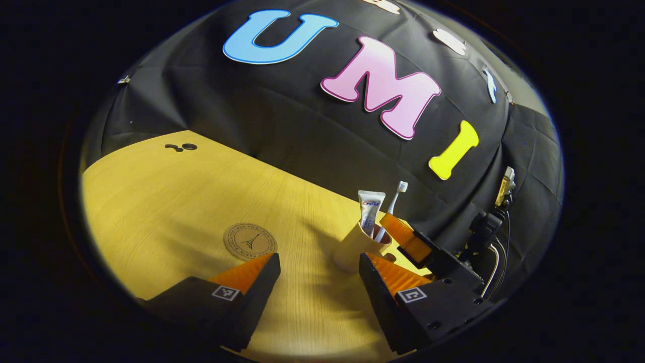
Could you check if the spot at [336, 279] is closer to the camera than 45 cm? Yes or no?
yes
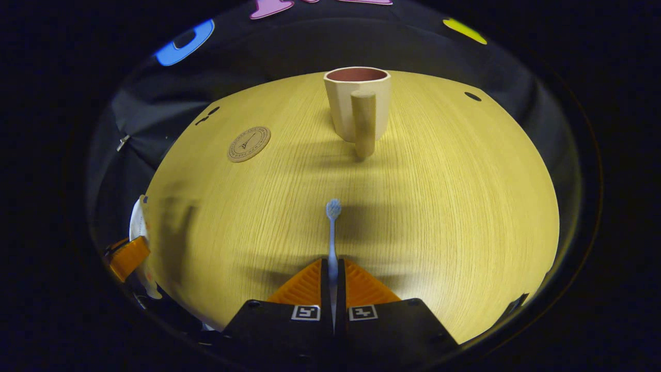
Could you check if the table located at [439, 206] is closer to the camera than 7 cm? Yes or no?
no
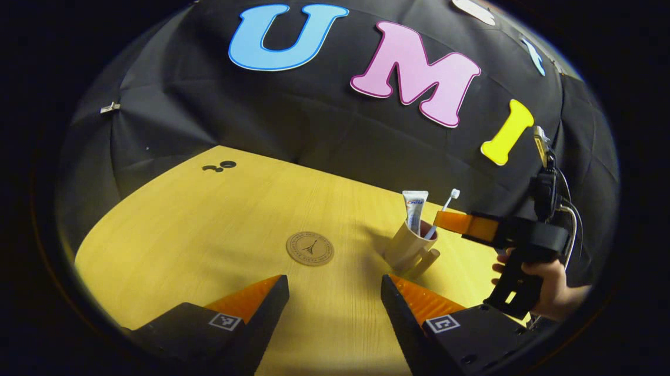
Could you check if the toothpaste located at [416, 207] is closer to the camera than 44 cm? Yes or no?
yes
